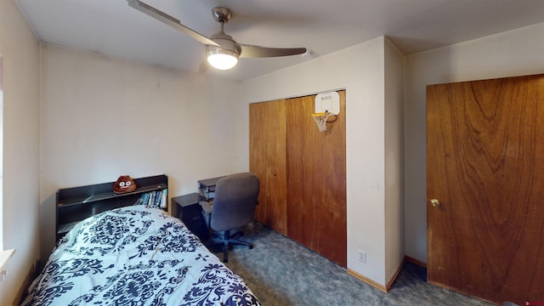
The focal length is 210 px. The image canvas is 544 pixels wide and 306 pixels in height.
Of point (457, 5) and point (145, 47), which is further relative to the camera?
point (145, 47)

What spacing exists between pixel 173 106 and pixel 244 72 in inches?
44.0

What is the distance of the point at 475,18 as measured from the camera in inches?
62.3

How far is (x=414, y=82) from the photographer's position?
7.53ft

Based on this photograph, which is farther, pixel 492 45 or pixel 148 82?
pixel 148 82

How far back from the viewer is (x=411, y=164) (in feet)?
7.70

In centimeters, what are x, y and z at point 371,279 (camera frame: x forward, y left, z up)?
(203, -99, -125)

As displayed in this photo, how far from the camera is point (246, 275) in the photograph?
2.16m

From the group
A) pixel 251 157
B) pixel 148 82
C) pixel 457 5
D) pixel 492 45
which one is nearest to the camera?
pixel 457 5

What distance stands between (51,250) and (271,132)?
281 cm

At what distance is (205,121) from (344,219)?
94.7 inches

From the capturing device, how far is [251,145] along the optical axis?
3.46 meters

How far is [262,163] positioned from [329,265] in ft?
5.47

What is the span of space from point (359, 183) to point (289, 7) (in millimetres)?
1673

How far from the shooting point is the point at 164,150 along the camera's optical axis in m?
2.81

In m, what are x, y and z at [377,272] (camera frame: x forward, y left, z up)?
(1.98, -1.02, -1.15)

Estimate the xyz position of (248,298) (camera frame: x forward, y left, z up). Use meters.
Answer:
(1.14, 0.13, -0.81)

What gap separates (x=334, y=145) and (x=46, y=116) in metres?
3.00

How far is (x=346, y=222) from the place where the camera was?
2238 mm

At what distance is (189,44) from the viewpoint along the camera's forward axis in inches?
81.9

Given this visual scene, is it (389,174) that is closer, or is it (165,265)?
(165,265)

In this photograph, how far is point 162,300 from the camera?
3.70ft

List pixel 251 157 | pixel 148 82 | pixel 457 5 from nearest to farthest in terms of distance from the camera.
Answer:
pixel 457 5 < pixel 148 82 < pixel 251 157
